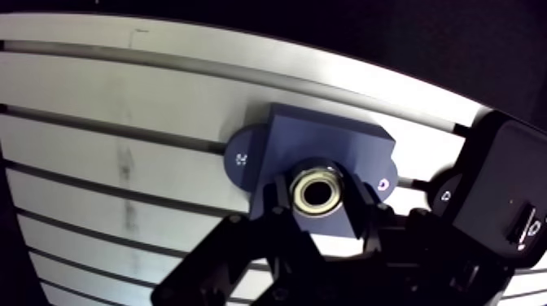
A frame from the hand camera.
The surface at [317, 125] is 1.0 in above the table.
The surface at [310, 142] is 1.0 in above the table.
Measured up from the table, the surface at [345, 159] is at 1.0 in.
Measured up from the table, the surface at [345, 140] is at 1.0 in.
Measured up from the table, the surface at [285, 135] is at 1.0 in.
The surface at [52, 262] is 0.0 in above the table.
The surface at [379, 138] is 0.9 in above the table.
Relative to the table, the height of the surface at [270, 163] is 1.0 in.
